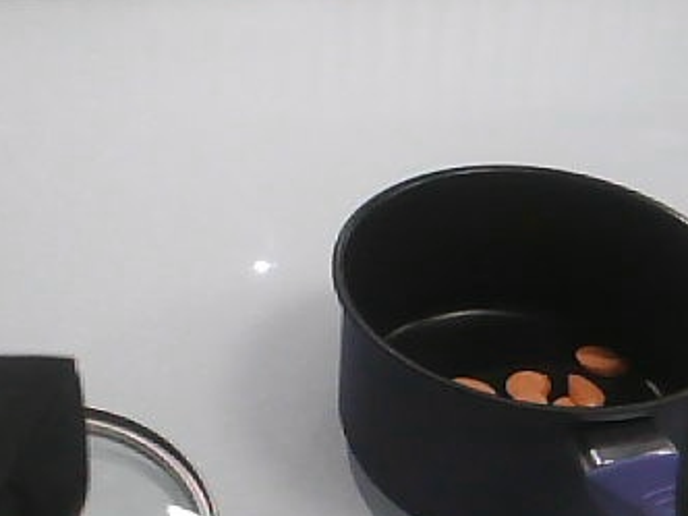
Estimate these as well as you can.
<question>Next: the spot at (30, 471) or the spot at (637, 336), which is closer to the camera?</question>
<answer>The spot at (30, 471).</answer>
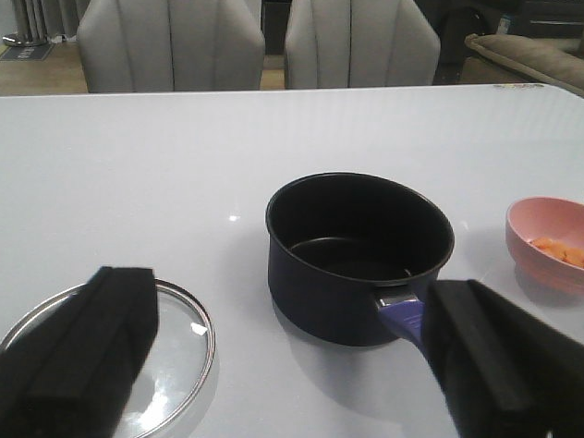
<question>Next: the spot at (127, 309) or the spot at (320, 386), which is closer to the camera?</question>
<answer>The spot at (127, 309).</answer>
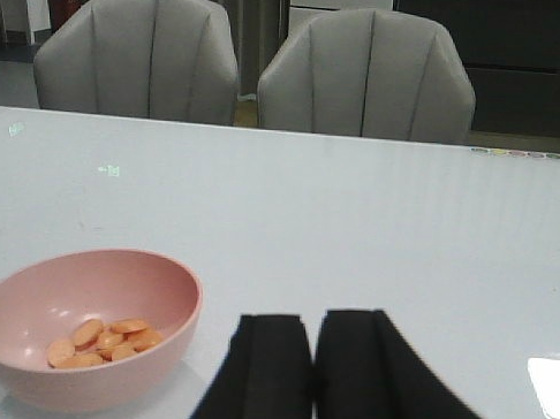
<question>Next: the spot at (28, 220) or the spot at (494, 344), which is closer to the camera?</question>
<answer>The spot at (494, 344).</answer>
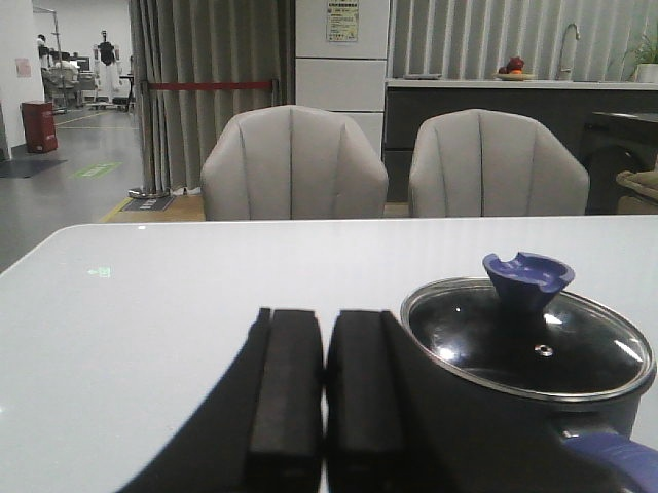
<question>Next: the spot at (227, 290) or the spot at (392, 225), which is closer to the camera?</question>
<answer>The spot at (227, 290).</answer>
